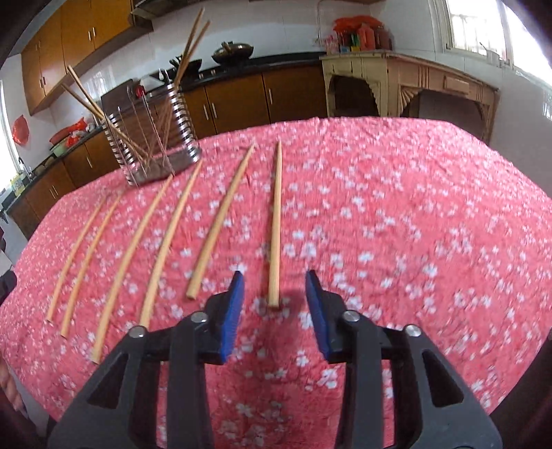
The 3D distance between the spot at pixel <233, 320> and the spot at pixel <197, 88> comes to 145.0 cm.
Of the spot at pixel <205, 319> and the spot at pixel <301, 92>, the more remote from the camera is the spot at pixel <301, 92>.
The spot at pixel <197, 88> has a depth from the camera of 109.7 cm.
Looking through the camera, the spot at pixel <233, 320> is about 8.6 cm away.
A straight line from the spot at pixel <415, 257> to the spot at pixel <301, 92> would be 140.7 cm long.
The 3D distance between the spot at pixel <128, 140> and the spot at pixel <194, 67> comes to 141.4 cm.
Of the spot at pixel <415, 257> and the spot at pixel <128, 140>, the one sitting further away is the spot at pixel <128, 140>.
